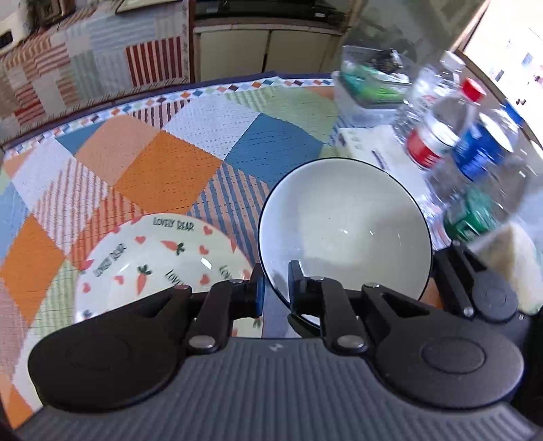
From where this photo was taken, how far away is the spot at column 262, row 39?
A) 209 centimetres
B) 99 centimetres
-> B) 99 centimetres
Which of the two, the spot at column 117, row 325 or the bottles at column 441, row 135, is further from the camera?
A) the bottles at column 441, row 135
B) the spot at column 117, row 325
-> A) the bottles at column 441, row 135
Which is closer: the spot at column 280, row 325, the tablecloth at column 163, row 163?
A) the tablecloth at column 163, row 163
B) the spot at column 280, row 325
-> B) the spot at column 280, row 325
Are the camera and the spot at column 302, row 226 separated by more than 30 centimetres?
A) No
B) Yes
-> A) No
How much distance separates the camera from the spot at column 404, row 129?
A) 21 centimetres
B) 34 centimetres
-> B) 34 centimetres
